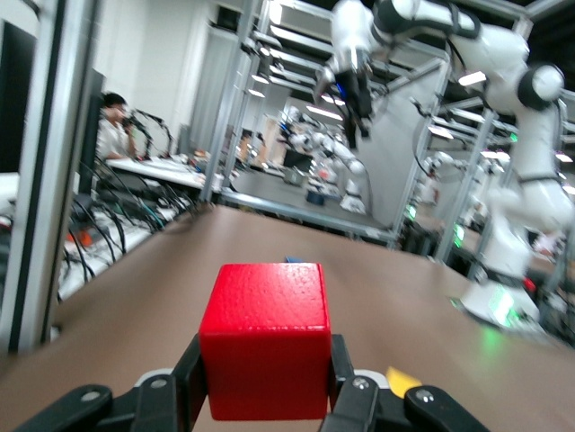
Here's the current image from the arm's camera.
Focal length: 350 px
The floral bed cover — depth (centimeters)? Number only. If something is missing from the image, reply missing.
missing
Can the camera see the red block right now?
yes
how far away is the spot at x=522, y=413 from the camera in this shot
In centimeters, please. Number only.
58.0
